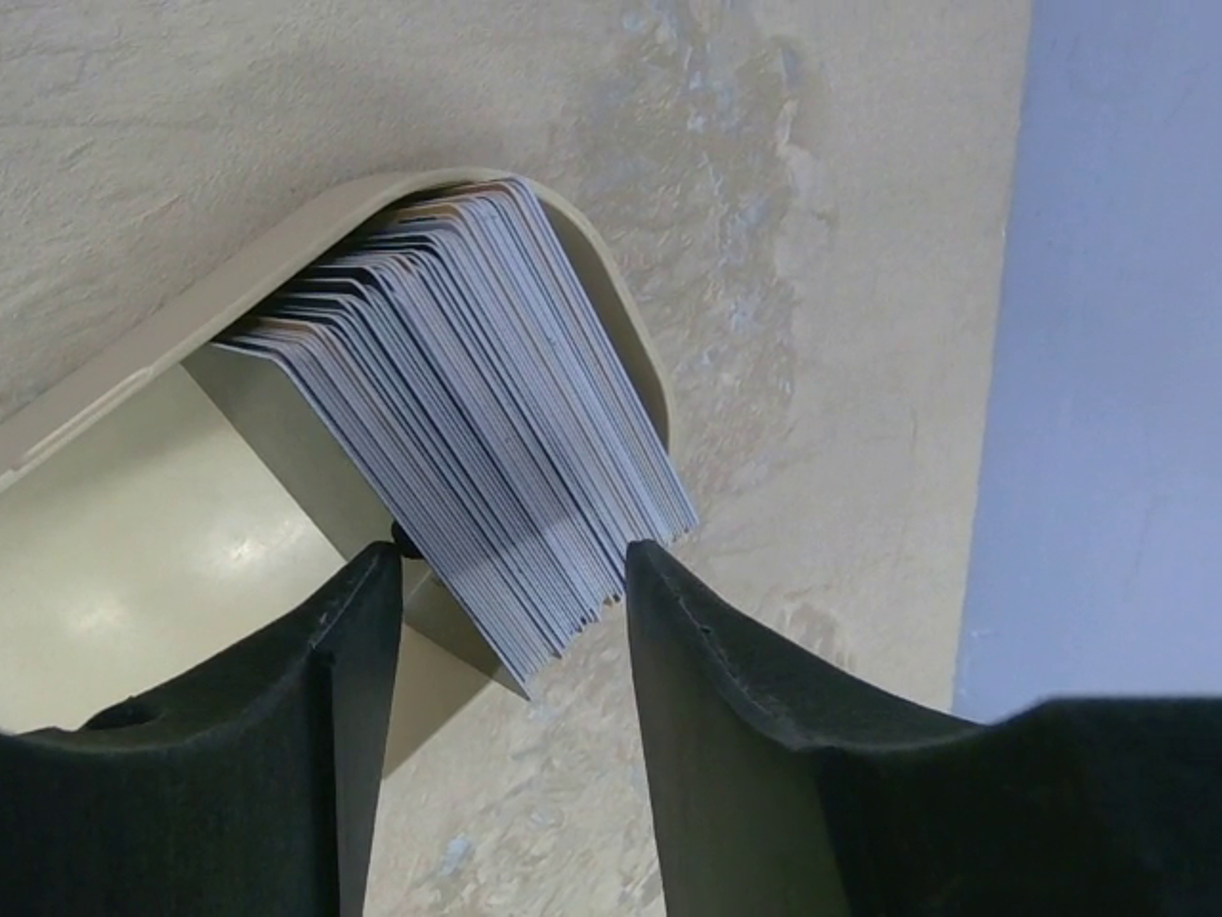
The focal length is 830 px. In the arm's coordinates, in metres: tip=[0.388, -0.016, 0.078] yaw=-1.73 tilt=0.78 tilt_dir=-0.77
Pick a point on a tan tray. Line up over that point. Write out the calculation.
Tan tray: pixel (149, 514)
Where the gripper would land: (493, 544)
Offset right in the picture ≈ -0.054 m
Offset up in the picture ≈ -0.004 m
Picture right, in the arm's axes = (cos(yaw), sin(yaw)) = (cos(-1.73), sin(-1.73)) = (-0.159, -0.987)
Picture up, in the arm's axes = (-sin(yaw), cos(yaw)) = (0.987, -0.159)
Move = offset right × picture right + offset up × picture up = -0.054 × (-0.159, -0.987) + (-0.004) × (0.987, -0.159) = (0.005, 0.054) m
New position = tip + move = (0.388, -0.016) + (0.005, 0.054) = (0.393, 0.038) m
Length of the move = √(0.005² + 0.054²) = 0.054 m
Already lined up (within 0.02 m)? 0.054 ≥ 0.02, so no
